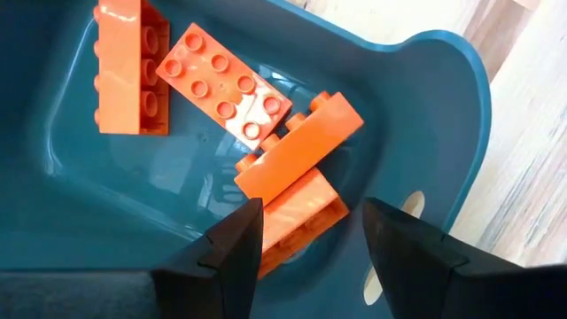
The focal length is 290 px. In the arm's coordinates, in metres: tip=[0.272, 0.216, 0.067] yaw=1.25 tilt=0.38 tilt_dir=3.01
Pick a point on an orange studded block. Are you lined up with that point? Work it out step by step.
Orange studded block: pixel (270, 172)
Spot straight below the gripper: (311, 204)
Offset right in the picture ≈ -0.019 m
Offset up in the picture ≈ 0.015 m
Picture right, in the arm's axes = (cos(yaw), sin(yaw)) = (cos(1.25), sin(1.25)) = (0.315, 0.949)
Picture up, in the arm's axes = (-sin(yaw), cos(yaw)) = (-0.949, 0.315)
Move = offset right × picture right + offset up × picture up = -0.019 × (0.315, 0.949) + 0.015 × (-0.949, 0.315) = (-0.020, -0.013) m
Goal = tip + move = (0.272, 0.216) + (-0.020, -0.013) = (0.252, 0.203) m
Distance to move = √((-0.020)² + (-0.013)²) = 0.024 m
Lined up (within 0.02 m)? 0.024 ≥ 0.02, so no
